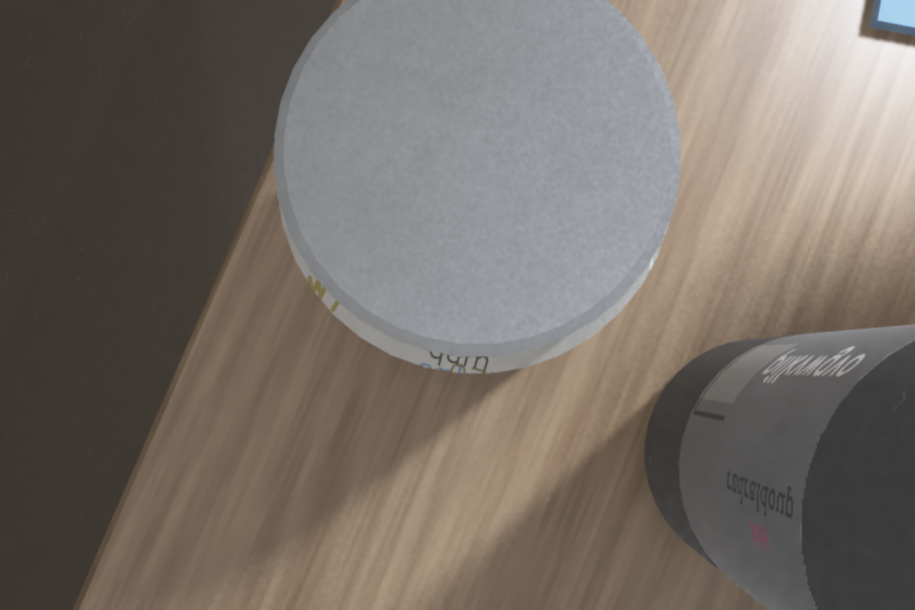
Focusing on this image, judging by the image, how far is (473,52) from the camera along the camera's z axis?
0.158 meters

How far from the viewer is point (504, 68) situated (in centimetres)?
15.8

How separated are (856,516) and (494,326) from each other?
61 mm

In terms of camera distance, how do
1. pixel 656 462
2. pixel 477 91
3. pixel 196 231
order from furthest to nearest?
pixel 196 231, pixel 656 462, pixel 477 91

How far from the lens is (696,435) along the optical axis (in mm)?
200

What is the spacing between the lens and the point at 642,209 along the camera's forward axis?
156mm

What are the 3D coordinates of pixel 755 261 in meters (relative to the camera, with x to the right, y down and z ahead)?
(0.078, -0.011, 0.253)

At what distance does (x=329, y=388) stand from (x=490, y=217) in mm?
109

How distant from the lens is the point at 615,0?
0.258 meters

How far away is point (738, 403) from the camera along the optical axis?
182 mm

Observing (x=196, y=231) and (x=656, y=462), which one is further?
(x=196, y=231)

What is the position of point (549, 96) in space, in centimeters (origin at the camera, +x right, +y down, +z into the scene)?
(1.5, -3.4, 15.8)

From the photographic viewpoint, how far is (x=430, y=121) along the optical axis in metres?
0.157

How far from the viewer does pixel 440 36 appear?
0.158 metres

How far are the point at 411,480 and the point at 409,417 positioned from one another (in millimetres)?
16

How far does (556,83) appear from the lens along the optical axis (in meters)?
0.158

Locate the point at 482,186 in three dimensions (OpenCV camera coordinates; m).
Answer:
(0.004, -0.019, 0.157)

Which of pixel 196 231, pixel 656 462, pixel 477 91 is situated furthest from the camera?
pixel 196 231

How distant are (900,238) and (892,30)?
56 millimetres

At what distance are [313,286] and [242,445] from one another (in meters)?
0.090

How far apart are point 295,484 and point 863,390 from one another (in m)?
0.156

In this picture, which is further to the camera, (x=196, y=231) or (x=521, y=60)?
(x=196, y=231)

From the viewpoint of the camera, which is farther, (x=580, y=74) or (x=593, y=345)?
(x=593, y=345)
